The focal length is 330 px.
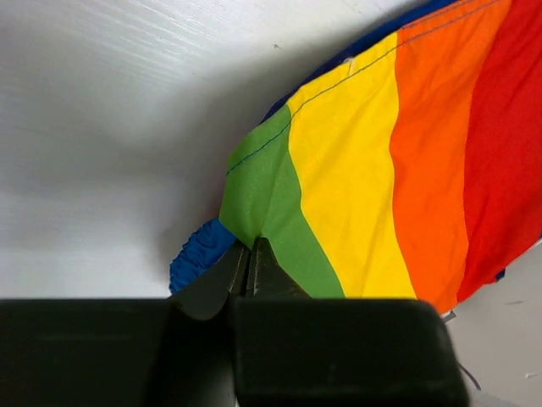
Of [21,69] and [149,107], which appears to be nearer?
[21,69]

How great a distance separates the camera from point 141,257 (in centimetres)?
21.9

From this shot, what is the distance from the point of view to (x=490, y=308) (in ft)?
2.592

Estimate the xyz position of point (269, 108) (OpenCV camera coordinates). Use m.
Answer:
(0.003, -0.049, 0.168)

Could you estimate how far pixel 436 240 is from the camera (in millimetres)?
279

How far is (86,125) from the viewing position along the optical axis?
14.0cm

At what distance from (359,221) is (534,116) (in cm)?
15.6

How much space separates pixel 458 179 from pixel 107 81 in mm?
247

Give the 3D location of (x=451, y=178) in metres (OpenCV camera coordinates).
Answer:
(0.142, -0.021, 0.250)

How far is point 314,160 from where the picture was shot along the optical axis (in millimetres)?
173

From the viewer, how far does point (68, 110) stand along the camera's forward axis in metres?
0.133

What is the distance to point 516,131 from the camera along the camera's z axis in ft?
0.802

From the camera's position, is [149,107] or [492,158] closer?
[149,107]

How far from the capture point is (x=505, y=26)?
0.188 m

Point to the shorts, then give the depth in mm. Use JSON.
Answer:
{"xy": [373, 161], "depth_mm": 201}

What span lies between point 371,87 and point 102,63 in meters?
0.125

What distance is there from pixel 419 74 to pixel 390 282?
167 mm

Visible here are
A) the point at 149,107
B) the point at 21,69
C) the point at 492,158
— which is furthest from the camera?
the point at 492,158
